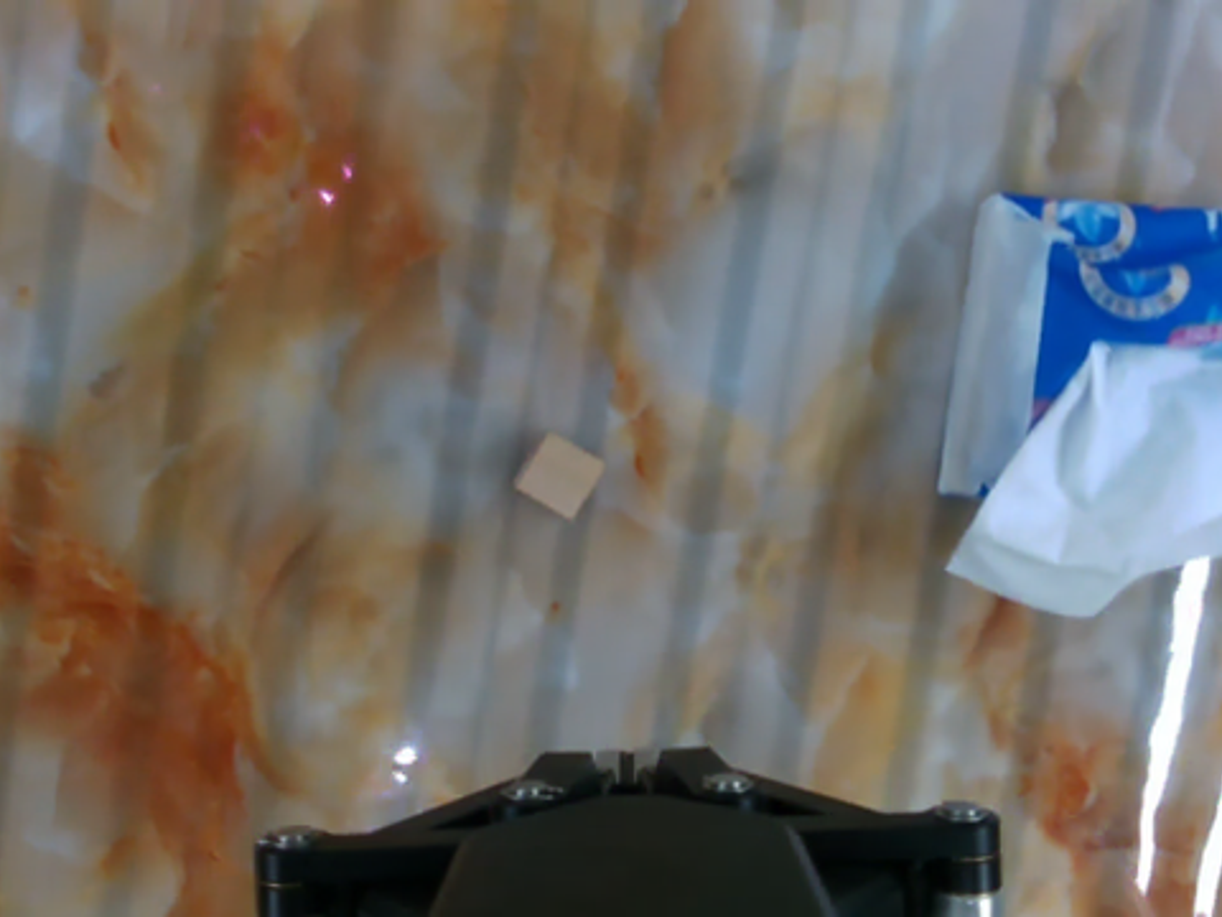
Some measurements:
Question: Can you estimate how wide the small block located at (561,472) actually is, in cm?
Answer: 2.0cm

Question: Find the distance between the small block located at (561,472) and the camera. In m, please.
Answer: 0.341m

